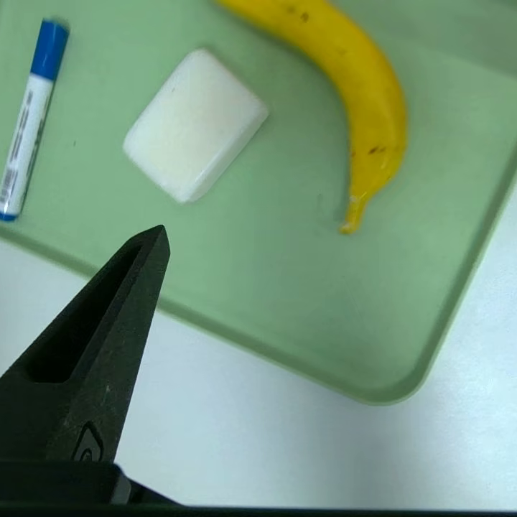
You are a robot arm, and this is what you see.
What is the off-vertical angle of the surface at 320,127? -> Roughly 90°
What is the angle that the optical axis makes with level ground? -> Roughly 73°
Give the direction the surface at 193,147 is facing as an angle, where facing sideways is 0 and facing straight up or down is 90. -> Roughly 89°
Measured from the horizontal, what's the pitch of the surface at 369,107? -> Roughly 14°
